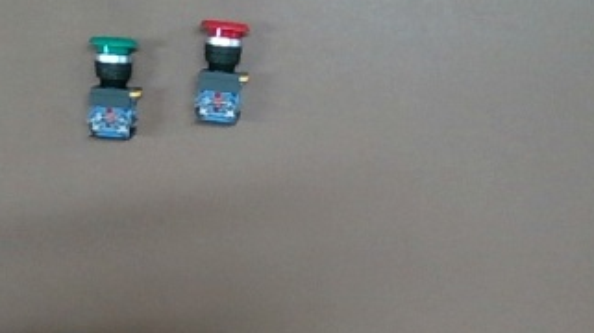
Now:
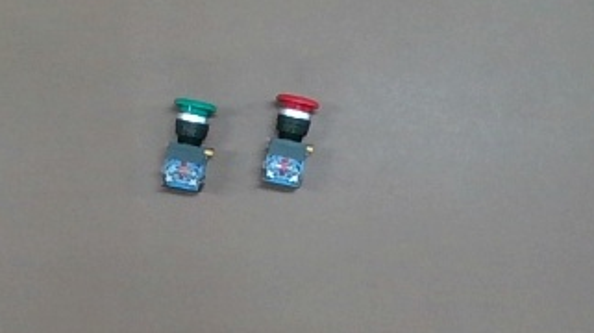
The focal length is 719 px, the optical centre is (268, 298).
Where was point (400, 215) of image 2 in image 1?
[351, 139]
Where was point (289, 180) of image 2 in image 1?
[225, 116]
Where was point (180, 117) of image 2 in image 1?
[98, 59]
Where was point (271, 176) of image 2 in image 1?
[205, 114]
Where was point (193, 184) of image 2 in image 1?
[122, 130]
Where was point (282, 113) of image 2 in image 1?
[209, 42]
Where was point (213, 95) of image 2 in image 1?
[132, 26]
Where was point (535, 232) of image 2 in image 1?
[498, 142]
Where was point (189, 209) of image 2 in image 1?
[123, 156]
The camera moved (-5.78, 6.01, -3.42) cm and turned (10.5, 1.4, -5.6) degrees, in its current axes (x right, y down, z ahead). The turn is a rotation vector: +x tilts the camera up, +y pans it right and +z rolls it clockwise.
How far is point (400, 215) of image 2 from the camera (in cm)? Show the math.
Same point in image 1: (351, 139)
Lens distortion: small
With the camera's turn undone = (351, 139) rotated by (-10.5, -1.4, 5.6) degrees = (340, 281)
Disparity in y = 281 - 215 = 66 px
Pixels from centre = 281 - 298 = -17 px
Depth = (focal length * move down - pixels from centre * move ahead) / disparity = (719 * 6.01 - (-17) * (-3.42)) / 66 = (4321.19 - 58.14) / 66 = 4263.05 / 66 = 64.6 cm
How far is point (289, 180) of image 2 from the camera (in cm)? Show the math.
Same point in image 1: (225, 116)
Lens distortion: small
With the camera's turn undone = (225, 116) rotated by (-10.5, -1.4, 5.6) degrees = (220, 247)
Disparity in x = 220 - 289 = -69 px
Pixels from centre = 220 - 268 = -48 px
Depth = (focal length * move right - pixels from centre * move ahead) / disparity = (719 * (-5.78) - (-48) * (-3.42)) / (-69) = (-4155.82 - 164.16) / (-69) = -4319.98 / (-69) = 62.6 cm
